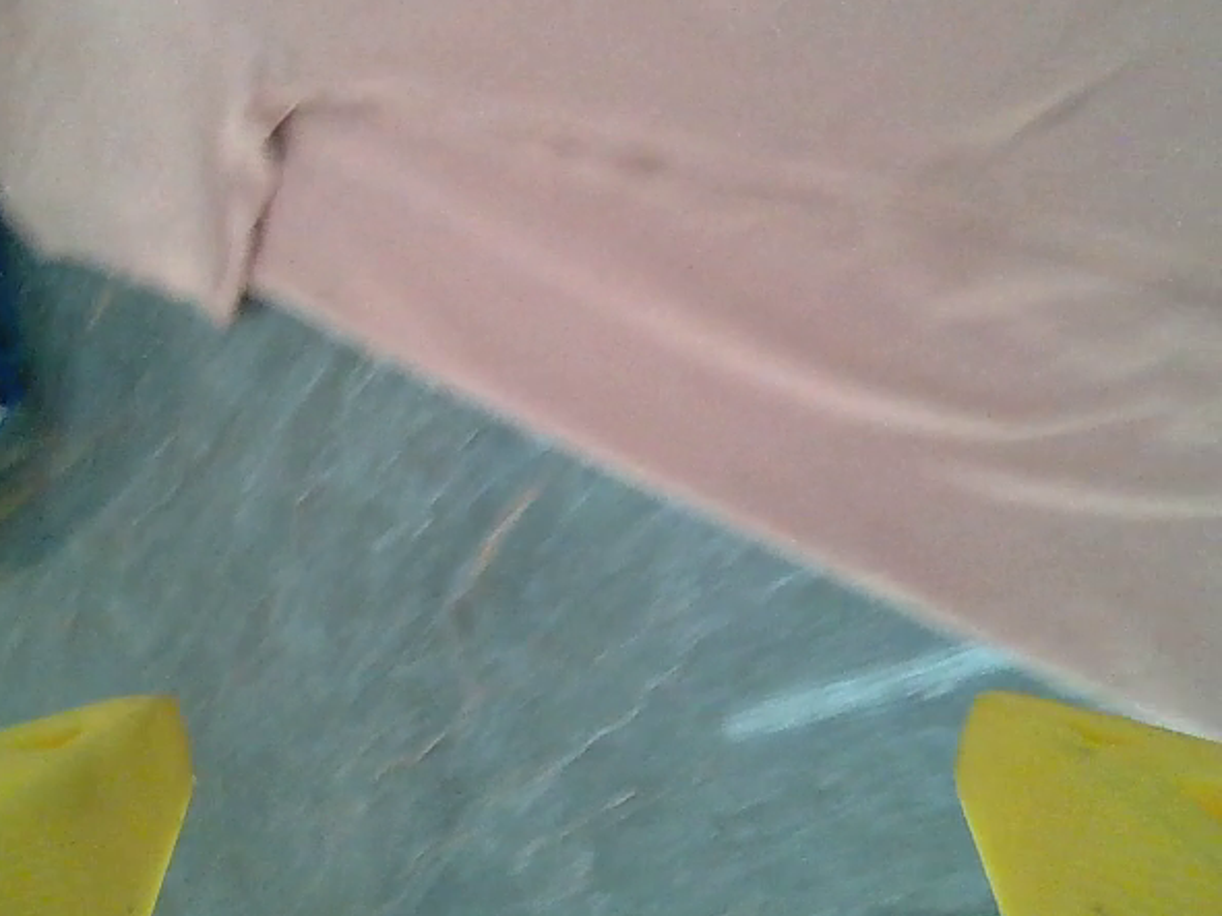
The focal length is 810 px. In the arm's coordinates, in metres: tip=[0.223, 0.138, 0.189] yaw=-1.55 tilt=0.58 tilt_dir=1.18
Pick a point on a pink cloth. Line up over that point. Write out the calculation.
Pink cloth: pixel (830, 232)
Going straight down, the gripper lands at: (877, 430)
Offset right in the image ≈ -0.018 m
Offset up in the image ≈ 0.056 m
Image right, in the arm's axes = (cos(yaw), sin(yaw)) = (cos(-1.55), sin(-1.55)) = (0.021, -1.000)
Image up, in the arm's axes = (-sin(yaw), cos(yaw)) = (1.000, 0.021)
Move = offset right · image right + offset up · image up = -0.018 · (0.021, -1.000) + 0.056 · (1.000, 0.021) = (0.056, 0.019) m
New position = tip + move = (0.223, 0.138) + (0.056, 0.019) = (0.279, 0.157) m
Distance to move = √(0.056² + 0.019²) = 0.059 m
Lined up already (within 0.02 m)? 0.059 ≥ 0.02, so no
